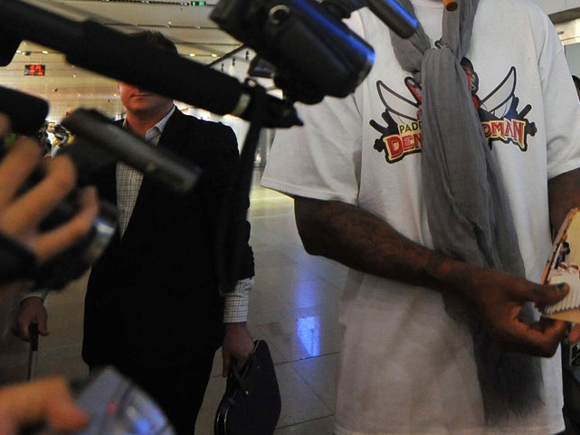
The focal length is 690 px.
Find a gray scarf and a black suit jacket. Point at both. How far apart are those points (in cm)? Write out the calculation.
Gray scarf: at (467, 184), depth ≈ 111.9 cm
Black suit jacket: at (166, 260), depth ≈ 167.7 cm
Gap in the image plane ≈ 69.0 cm
Depth gap = 167.7 − 111.9 = 55.8 cm
Straight-line distance = √(gap in the image plane² + depth gap²) = √(69.0² + 55.8²) = 88.7 cm
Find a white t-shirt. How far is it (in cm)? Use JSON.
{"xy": [385, 181], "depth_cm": 120.9}
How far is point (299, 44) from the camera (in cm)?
66.3
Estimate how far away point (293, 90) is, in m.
0.70
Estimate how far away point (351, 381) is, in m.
1.20
